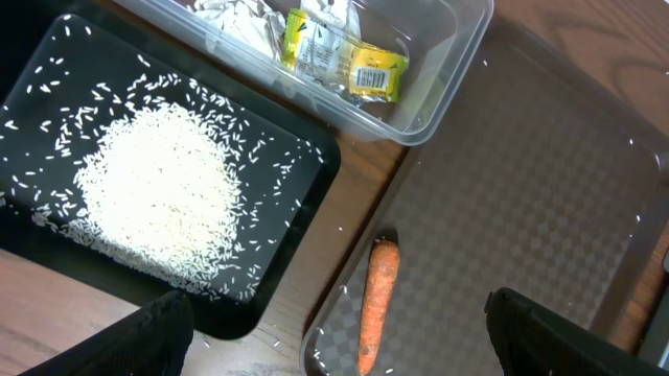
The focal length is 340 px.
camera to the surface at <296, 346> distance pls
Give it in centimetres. 31.8 centimetres.
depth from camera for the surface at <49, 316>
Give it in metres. 0.280 metres.
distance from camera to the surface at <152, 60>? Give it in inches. 11.3 inches.
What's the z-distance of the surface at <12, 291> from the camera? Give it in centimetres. 27.5 centimetres.
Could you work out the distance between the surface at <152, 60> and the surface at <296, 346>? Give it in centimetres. 28.5 centimetres.
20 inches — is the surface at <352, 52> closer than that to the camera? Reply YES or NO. YES.
